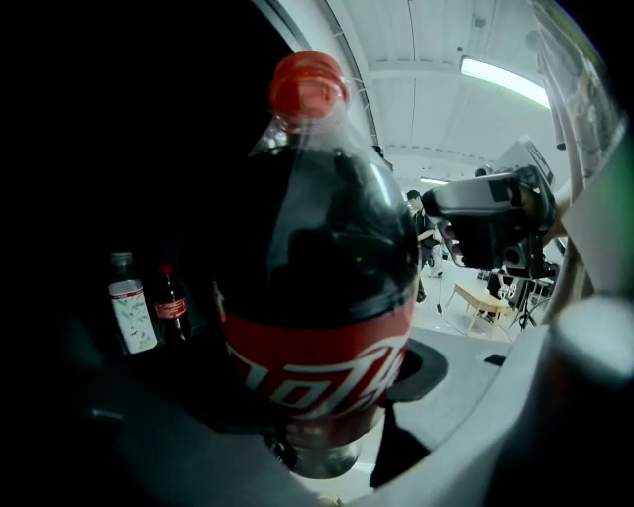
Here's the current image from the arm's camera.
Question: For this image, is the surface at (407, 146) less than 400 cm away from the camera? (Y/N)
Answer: Y.

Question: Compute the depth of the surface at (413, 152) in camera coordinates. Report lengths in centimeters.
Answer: 240.9 cm.

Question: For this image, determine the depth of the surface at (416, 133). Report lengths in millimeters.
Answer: 1878 mm.

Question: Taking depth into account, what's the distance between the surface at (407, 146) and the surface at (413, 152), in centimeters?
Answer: 22.0 cm.

